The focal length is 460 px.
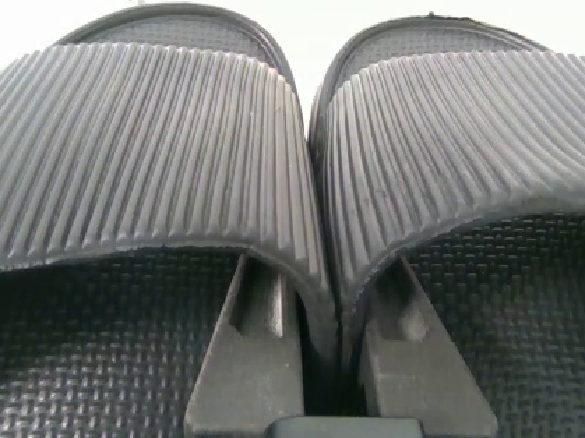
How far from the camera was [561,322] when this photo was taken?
0.314 feet

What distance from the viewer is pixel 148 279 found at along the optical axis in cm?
9.6

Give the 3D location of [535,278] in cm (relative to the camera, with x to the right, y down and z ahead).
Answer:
(5.3, 1.3, 10.0)

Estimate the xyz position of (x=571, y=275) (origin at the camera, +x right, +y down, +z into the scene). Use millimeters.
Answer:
(61, 12, 100)

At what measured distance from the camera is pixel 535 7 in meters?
0.29

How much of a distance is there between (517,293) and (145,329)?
0.255ft

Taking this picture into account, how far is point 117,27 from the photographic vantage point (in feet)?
0.41

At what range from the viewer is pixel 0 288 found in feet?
0.30

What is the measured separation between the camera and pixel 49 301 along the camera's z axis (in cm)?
9.2

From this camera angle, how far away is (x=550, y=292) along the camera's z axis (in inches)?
3.88

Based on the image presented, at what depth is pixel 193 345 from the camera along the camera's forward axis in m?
0.09

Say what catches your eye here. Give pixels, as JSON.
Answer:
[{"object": "black slippers", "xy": [159, 126]}]
